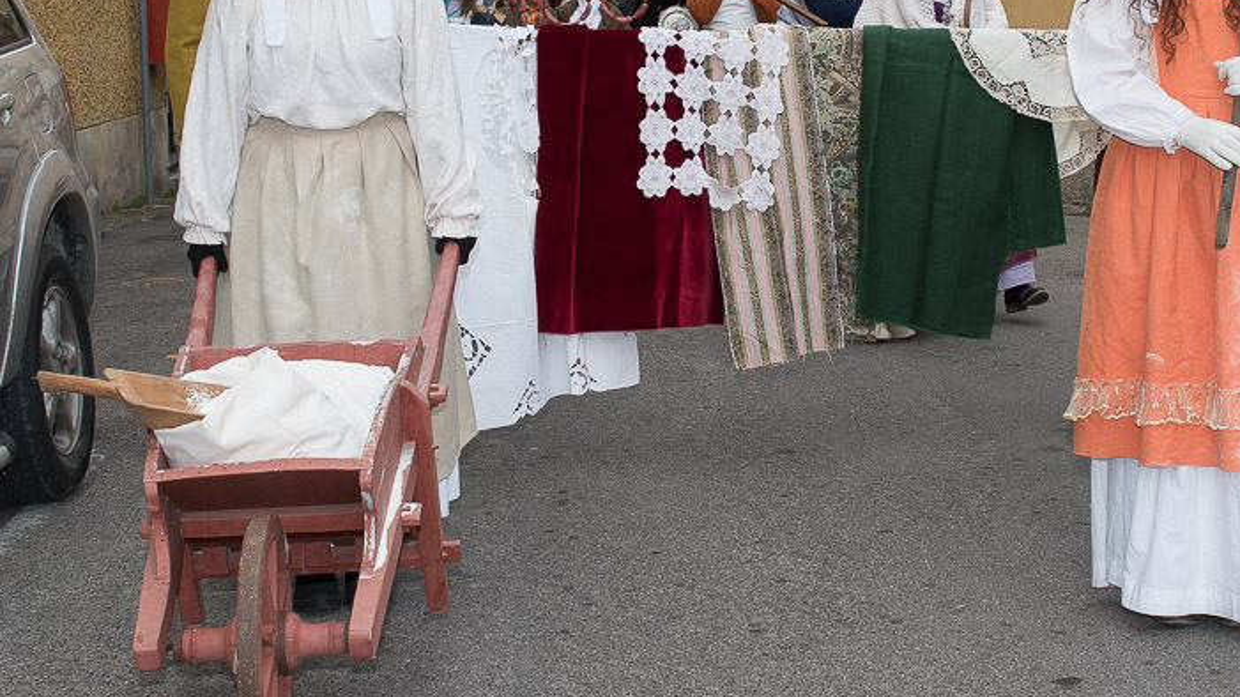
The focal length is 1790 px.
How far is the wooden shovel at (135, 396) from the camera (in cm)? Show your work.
Edges: (35, 379), (208, 404)
Physical size ≈ 31.3 cm
Apparent size = sqrt((208 - 35)^2 + (404 - 379)^2) = 175 px
Distance from the camera = focal length * physical size / apparent size = 1790 * 31.3 / 175 = 320.2 cm
